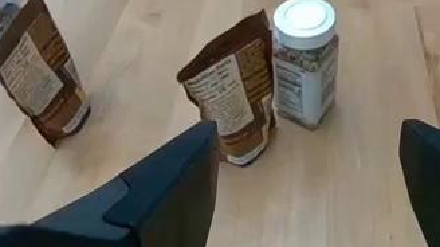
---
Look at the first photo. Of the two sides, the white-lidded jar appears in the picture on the right.
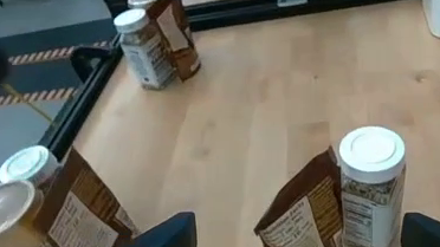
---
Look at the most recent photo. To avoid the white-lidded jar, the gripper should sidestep left.
